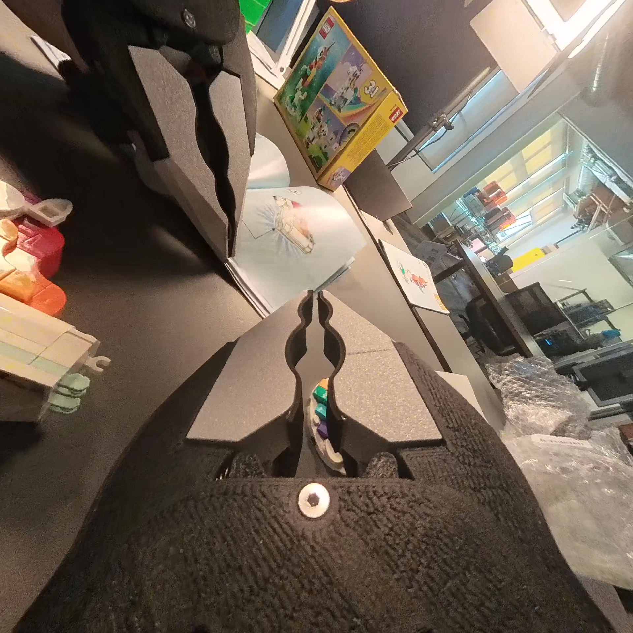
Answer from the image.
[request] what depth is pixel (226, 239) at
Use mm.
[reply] Its depth is about 171 mm.
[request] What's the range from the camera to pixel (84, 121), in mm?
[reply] About 170 mm from the camera.
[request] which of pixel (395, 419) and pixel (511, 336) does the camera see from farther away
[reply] That's pixel (511, 336).
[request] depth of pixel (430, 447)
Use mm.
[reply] The depth is 63 mm.
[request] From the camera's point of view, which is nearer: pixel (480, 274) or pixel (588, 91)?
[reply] Pretty sure it's pixel (480, 274).
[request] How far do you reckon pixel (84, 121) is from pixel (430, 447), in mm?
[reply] Just about 258 mm.
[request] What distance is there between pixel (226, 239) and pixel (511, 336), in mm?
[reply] The distance is about 2977 mm.
